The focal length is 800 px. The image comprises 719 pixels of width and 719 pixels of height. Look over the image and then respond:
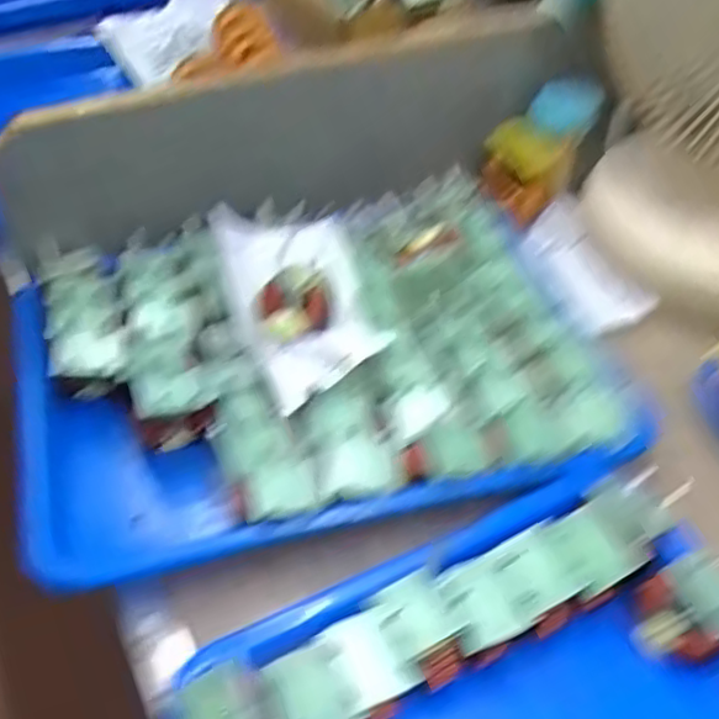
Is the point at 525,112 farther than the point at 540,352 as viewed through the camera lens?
Yes

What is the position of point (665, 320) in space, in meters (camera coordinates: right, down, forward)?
(0.200, -0.025, 0.535)

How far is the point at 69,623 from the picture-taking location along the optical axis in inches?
56.53

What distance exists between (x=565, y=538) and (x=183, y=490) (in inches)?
8.03

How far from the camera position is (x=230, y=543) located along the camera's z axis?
0.373 m

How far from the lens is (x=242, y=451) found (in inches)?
15.76

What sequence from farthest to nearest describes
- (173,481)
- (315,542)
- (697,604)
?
(173,481) > (315,542) > (697,604)

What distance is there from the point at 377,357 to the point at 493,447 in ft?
0.248

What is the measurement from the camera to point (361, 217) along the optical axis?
540 millimetres

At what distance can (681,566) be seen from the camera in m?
0.352

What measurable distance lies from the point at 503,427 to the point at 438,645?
0.127 metres

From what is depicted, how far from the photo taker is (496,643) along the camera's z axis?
1.098 ft

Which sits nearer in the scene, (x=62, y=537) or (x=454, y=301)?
(x=62, y=537)

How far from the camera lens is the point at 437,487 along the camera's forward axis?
395 mm

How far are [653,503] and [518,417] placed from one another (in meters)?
0.077

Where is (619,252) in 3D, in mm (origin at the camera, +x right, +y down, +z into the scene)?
(174, -72, 549)

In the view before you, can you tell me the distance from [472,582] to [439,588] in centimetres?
1.5

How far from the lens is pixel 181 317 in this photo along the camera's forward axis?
462mm

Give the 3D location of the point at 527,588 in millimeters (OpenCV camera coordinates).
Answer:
(73, 100, 347)

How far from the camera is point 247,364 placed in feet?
1.414

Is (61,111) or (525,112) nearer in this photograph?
(61,111)

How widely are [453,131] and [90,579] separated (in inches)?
14.51

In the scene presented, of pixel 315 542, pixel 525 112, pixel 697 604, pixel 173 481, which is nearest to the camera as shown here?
pixel 697 604
